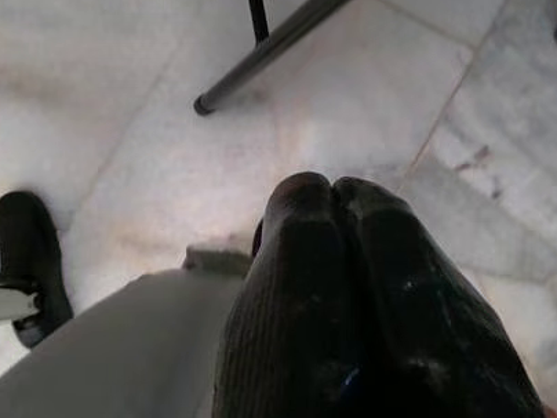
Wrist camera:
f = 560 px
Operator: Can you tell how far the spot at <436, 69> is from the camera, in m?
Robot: Approx. 0.647 m.
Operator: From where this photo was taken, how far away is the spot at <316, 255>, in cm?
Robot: Approx. 6.7 cm.
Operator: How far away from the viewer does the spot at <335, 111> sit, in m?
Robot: Approx. 0.653 m.
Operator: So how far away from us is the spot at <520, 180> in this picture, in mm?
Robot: Approx. 648 mm.
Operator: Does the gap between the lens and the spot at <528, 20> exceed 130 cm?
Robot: Nope.
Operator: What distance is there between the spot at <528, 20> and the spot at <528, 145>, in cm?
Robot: Approx. 14.9 cm.
